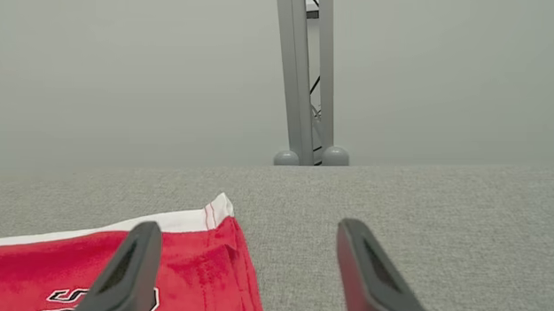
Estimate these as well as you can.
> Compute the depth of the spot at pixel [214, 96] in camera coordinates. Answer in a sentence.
The spot at pixel [214, 96] sits about 647 mm away.
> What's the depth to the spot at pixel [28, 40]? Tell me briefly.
About 639 mm.
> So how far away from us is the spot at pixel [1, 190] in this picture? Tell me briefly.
368 mm or so.
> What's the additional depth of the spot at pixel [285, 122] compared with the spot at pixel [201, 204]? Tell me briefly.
Something like 344 mm.
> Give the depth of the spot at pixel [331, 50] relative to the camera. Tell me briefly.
Maybe 607 mm.
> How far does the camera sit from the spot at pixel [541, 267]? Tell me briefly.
231 mm from the camera.
